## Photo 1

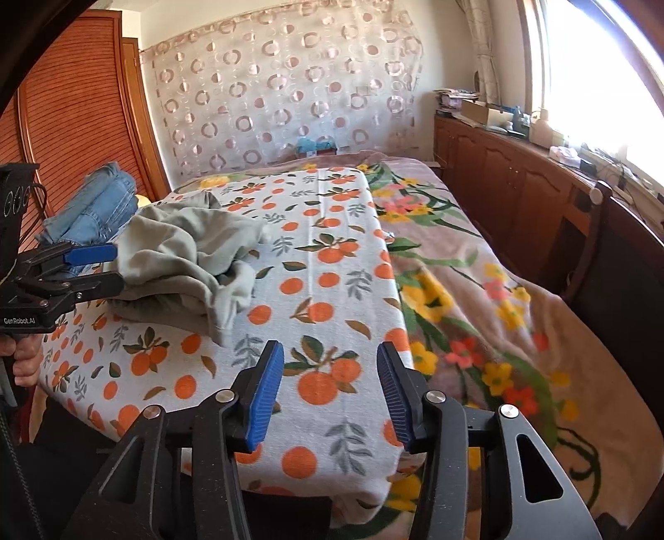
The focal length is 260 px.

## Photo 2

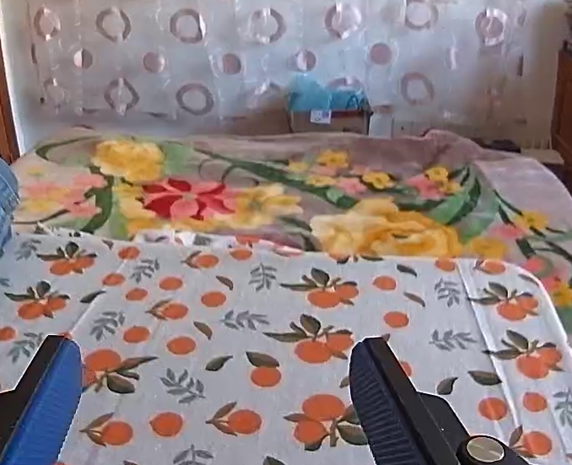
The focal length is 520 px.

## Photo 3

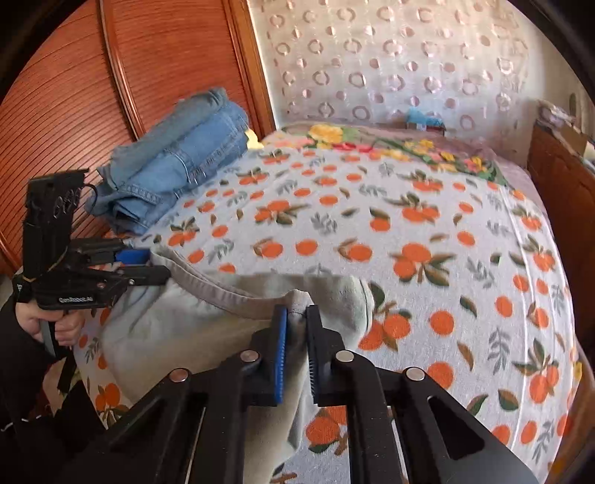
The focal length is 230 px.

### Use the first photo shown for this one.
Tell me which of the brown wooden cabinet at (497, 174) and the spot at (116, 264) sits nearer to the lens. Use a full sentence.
Comparing the brown wooden cabinet at (497, 174) with the spot at (116, 264), the nearer to the camera is the spot at (116, 264).

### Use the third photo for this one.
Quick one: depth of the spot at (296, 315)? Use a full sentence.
Seen from the camera, the spot at (296, 315) lies at a depth of 11.3 cm.

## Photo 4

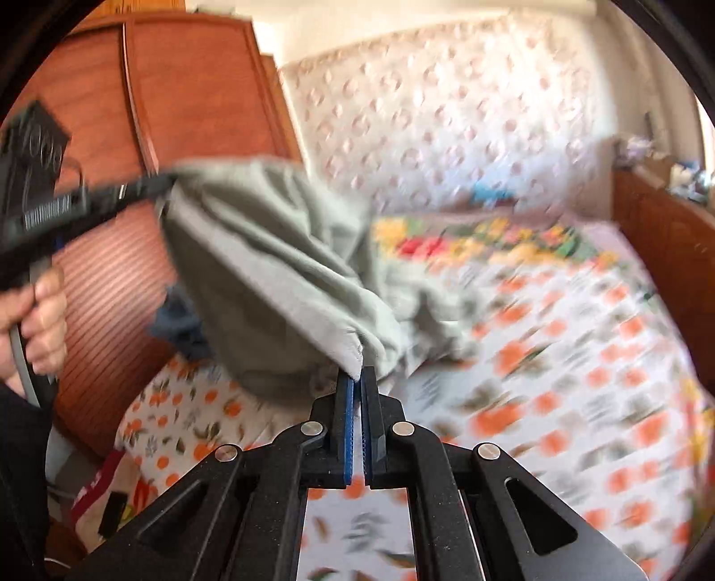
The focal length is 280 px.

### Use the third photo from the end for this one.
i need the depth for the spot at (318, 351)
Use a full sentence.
Seen from the camera, the spot at (318, 351) lies at a depth of 40.2 cm.

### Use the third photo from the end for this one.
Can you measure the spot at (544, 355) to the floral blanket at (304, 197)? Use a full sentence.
Measured in 3D, the distance from the spot at (544, 355) to the floral blanket at (304, 197) is 85.2 cm.

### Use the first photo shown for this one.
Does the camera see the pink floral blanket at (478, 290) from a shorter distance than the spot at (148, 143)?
Yes

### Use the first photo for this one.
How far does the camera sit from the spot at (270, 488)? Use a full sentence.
The spot at (270, 488) has a depth from the camera of 11.6 cm.

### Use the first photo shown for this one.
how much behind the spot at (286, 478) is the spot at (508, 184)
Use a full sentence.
With the spot at (286, 478) set to zero depth, the spot at (508, 184) sits at 95.9 cm.

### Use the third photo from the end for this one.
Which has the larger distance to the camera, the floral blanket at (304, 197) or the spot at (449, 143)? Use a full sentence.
Of the two, the floral blanket at (304, 197) and the spot at (449, 143), the farther is the spot at (449, 143).

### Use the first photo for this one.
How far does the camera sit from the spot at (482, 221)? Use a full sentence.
The camera is separated from the spot at (482, 221) by 141.0 cm.

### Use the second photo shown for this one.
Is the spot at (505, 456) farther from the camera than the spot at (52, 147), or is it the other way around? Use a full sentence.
Measured from the camera, the farther of the spot at (505, 456) and the spot at (52, 147) is the spot at (52, 147).

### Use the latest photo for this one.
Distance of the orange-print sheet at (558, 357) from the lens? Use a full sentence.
The range from the camera to the orange-print sheet at (558, 357) is 22.6 cm.

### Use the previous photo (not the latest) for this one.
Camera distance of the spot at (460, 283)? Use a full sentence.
The camera is separated from the spot at (460, 283) by 15.4 cm.

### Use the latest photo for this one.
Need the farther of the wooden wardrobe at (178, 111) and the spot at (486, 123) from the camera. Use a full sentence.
For the wooden wardrobe at (178, 111) versus the spot at (486, 123), the deeper object is the spot at (486, 123).

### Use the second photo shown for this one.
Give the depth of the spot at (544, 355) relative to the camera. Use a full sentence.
From the lens, the spot at (544, 355) is about 39.1 cm away.

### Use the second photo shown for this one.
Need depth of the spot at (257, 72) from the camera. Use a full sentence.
In camera coordinates, the spot at (257, 72) has a depth of 207.9 cm.

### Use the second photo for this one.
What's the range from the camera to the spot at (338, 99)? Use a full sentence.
The distance between the lens and the spot at (338, 99) is 202.6 cm.

